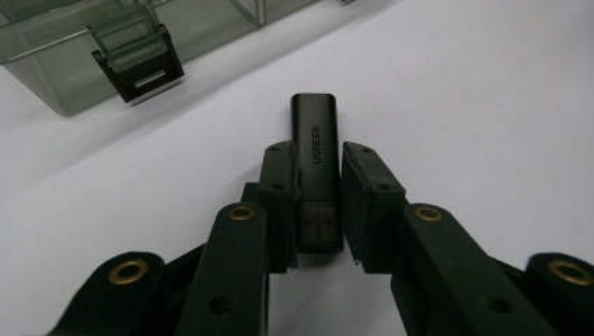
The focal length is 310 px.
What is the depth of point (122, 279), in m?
0.06
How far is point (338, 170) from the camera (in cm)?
10.1
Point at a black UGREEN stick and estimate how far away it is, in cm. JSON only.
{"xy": [318, 230], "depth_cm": 9.1}
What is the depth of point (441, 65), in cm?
14.5
